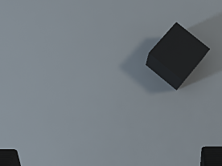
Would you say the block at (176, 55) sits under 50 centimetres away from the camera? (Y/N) Y
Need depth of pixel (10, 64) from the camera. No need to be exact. 25 centimetres
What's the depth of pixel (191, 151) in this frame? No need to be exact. 23 centimetres
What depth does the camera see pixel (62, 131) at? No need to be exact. 24 centimetres
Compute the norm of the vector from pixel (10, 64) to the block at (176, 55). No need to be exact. 11 centimetres
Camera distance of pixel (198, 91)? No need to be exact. 24 centimetres
